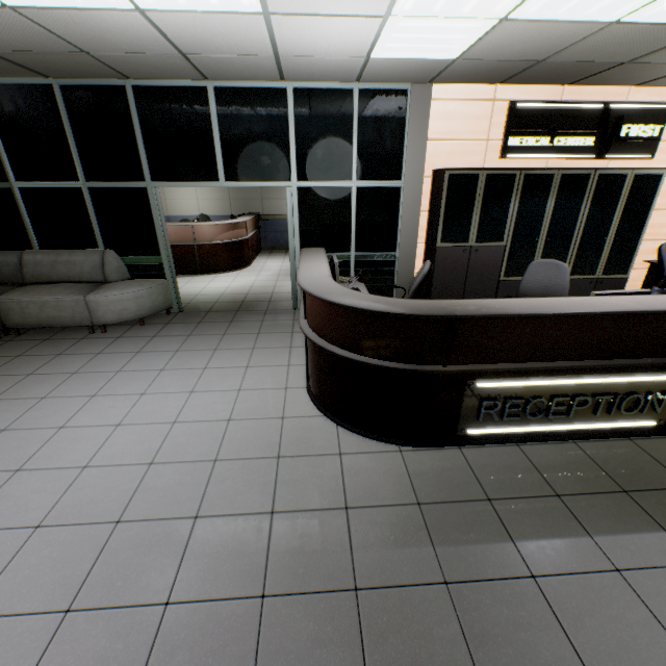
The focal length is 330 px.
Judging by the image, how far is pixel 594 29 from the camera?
9.92 ft

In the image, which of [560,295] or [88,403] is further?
[560,295]

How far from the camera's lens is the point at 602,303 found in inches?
97.0

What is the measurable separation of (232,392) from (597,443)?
3.40 metres

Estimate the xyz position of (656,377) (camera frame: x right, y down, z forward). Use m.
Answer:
(2.55, 0.35, 2.63)

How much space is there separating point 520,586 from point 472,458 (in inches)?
36.9

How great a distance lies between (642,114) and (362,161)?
13.8 ft

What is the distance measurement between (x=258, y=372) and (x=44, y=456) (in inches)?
78.2

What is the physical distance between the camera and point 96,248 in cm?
529

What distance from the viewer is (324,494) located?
2.37 meters

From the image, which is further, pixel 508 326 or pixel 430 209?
pixel 430 209

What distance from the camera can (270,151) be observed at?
16.1 ft

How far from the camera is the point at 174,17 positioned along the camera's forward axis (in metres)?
2.77

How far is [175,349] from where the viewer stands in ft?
14.7

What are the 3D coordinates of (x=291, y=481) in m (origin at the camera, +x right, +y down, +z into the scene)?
(-0.31, 1.10, 2.47)

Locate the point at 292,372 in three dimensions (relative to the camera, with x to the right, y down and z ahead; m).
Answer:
(-0.47, 0.46, 3.92)

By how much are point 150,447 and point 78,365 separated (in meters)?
2.11

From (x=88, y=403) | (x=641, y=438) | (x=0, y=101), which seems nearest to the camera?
(x=641, y=438)

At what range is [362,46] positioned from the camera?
337 cm

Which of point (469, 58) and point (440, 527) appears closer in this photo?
point (440, 527)

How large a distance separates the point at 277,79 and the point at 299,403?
4228 millimetres

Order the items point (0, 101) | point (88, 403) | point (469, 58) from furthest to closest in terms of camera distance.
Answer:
point (0, 101)
point (469, 58)
point (88, 403)

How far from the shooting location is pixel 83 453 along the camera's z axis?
9.00 ft
